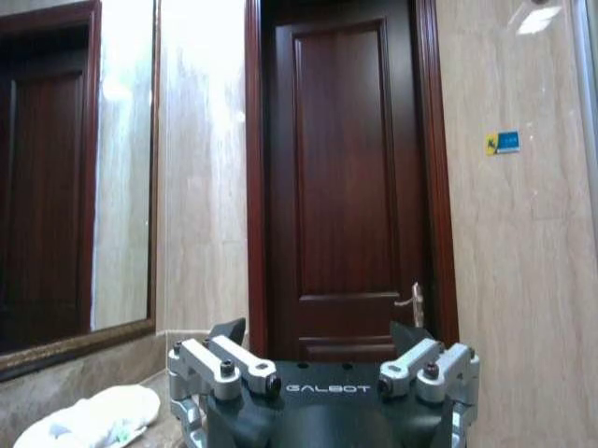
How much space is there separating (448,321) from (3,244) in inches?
86.67

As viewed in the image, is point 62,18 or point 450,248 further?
point 62,18

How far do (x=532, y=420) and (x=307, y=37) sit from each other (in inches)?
60.94

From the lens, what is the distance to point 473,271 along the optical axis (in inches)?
47.61

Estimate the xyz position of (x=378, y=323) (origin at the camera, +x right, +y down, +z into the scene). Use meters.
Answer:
(0.333, 0.316, 1.344)

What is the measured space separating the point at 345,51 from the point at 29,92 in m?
1.724

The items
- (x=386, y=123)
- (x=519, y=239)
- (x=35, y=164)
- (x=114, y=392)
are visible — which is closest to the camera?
(x=114, y=392)

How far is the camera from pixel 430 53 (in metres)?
1.290

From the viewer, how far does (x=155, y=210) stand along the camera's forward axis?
1.273 meters

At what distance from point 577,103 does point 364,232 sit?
91.9 cm

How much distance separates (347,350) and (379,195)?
543mm

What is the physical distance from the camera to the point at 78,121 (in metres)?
1.606

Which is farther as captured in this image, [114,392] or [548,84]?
[548,84]

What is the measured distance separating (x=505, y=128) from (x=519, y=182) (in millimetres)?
176

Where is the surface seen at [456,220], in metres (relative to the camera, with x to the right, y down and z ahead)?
(0.621, -0.023, 1.233)

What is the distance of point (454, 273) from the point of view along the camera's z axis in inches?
47.07

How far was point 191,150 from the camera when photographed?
4.673 ft

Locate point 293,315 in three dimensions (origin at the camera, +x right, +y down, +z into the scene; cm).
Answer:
(-4.4, 30.1, 139.1)

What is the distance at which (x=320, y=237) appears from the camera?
1.407m

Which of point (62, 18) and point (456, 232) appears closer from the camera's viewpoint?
point (456, 232)

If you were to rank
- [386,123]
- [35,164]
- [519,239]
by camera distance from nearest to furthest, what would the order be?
[519,239] → [386,123] → [35,164]

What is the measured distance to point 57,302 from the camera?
60.46 inches

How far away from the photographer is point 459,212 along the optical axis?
123.4 centimetres
